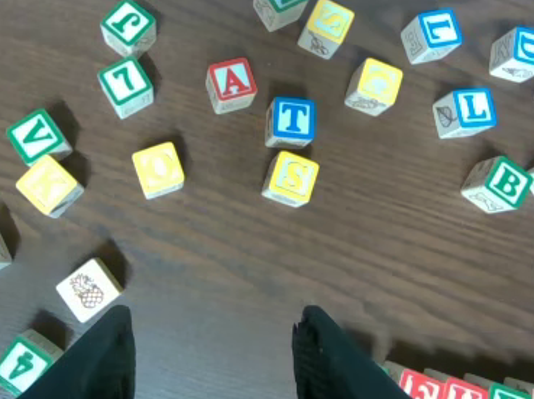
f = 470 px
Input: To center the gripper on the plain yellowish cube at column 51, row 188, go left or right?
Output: left
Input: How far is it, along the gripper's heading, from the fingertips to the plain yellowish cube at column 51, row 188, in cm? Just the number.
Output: 20.5
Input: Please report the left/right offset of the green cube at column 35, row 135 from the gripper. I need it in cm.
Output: left 11.9
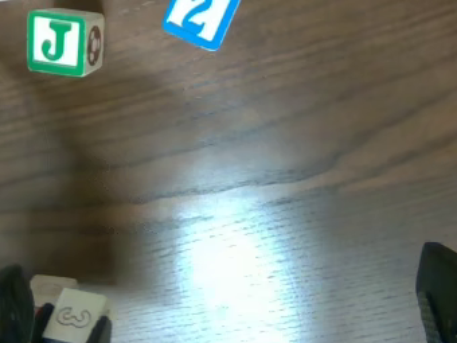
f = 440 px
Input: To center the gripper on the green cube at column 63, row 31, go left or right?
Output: left
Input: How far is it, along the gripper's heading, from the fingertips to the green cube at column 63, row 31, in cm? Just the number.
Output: 14.4
